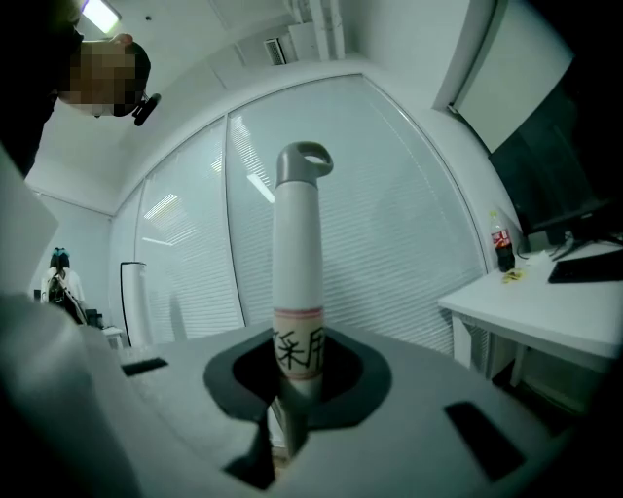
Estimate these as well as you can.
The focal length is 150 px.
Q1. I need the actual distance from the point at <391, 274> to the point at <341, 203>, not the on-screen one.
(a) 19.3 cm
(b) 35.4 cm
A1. (b)

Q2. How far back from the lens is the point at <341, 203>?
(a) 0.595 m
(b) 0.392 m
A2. (a)

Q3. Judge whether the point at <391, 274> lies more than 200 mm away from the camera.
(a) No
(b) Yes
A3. (b)

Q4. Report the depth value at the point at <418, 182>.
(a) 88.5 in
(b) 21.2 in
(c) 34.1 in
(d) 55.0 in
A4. (b)

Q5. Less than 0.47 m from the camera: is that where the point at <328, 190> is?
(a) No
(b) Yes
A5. (a)

